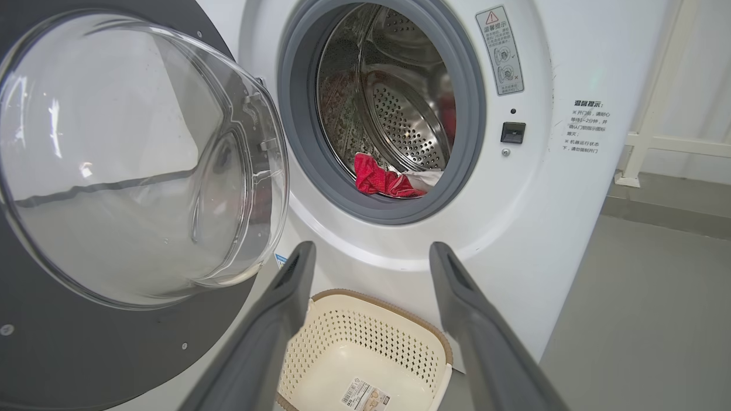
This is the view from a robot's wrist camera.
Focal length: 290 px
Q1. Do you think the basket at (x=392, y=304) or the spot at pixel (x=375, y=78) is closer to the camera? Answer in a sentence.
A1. Of the basket at (x=392, y=304) and the spot at pixel (x=375, y=78), the shallower in depth is the basket at (x=392, y=304).

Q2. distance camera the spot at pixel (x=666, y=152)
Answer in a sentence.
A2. The depth at the spot at pixel (x=666, y=152) is 105.3 cm.

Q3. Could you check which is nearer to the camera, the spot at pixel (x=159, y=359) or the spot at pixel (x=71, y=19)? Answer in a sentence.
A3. Of the spot at pixel (x=159, y=359) and the spot at pixel (x=71, y=19), the shallower in depth is the spot at pixel (x=71, y=19).

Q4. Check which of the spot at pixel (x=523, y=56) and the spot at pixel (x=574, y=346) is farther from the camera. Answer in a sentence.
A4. Of the spot at pixel (x=523, y=56) and the spot at pixel (x=574, y=346), the camera is farther from the spot at pixel (x=574, y=346).

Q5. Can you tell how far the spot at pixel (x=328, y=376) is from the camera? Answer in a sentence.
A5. From the viewpoint of this photo, the spot at pixel (x=328, y=376) is 57.5 cm away.

